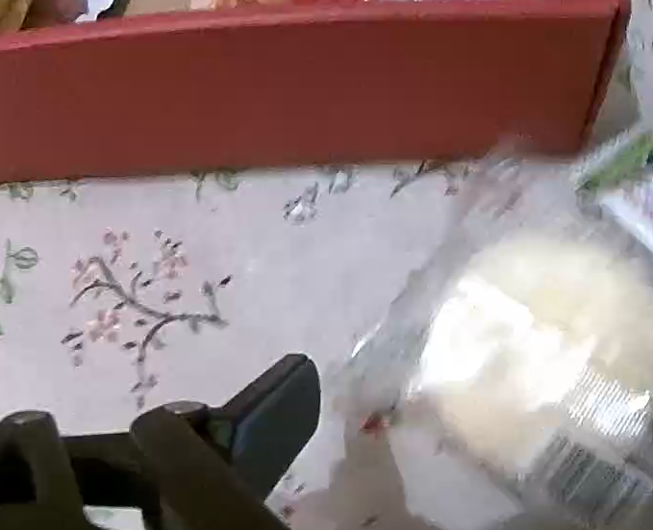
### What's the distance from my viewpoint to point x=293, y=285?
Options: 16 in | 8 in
8 in

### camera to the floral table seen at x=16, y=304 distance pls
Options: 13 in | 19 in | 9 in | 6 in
9 in

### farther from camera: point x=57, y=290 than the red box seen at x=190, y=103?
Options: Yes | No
Yes

